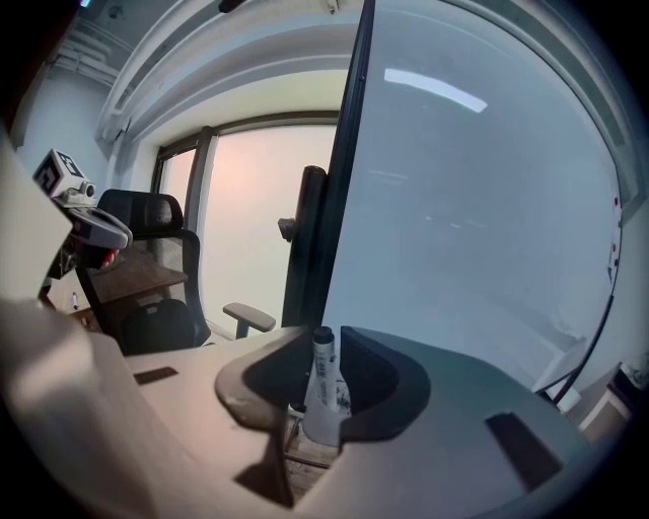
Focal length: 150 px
> Measure the straight-line distance from the surface at 377,200 to the surface at 326,123. Roughly is fine.
39 inches
> From where this photo was taken, how far away is the dark cap at pixel 323,334? Roughly is fine.
4 inches
> How much distance separates the camera from the surface at 437,190? Roughly is fine.
4 inches
